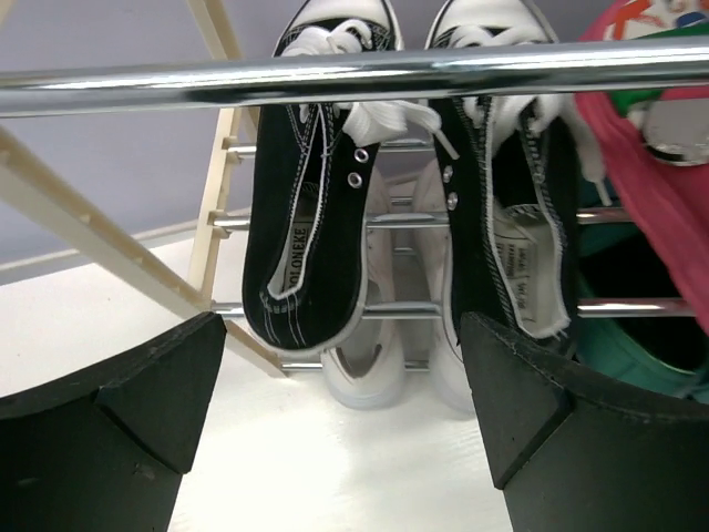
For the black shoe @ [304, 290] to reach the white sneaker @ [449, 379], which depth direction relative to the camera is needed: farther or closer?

farther

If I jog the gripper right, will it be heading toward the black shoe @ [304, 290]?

no

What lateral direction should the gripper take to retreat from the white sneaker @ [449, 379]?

left

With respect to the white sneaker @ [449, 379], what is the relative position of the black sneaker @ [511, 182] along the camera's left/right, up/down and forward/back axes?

right by 0.5 cm; up by 12.6 cm; back by 12.1 cm

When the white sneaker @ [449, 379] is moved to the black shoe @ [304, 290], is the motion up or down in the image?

up

